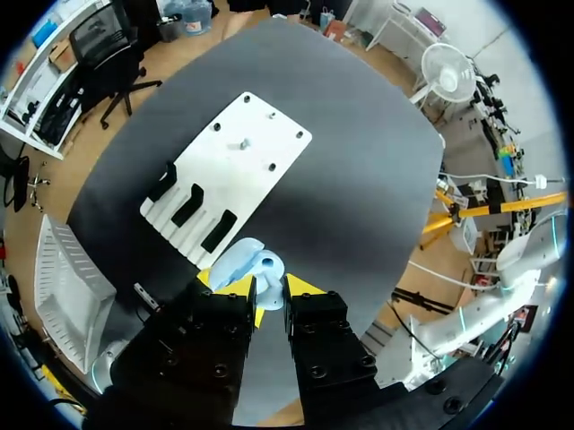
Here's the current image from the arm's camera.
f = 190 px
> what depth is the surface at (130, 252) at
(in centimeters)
26.0 centimeters
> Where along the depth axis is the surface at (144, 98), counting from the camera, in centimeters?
100.2 centimeters
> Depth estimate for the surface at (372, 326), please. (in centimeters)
48.3 centimeters
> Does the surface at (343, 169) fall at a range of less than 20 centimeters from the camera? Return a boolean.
false
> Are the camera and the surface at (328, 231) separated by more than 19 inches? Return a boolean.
false
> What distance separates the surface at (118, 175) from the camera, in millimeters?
270 millimeters
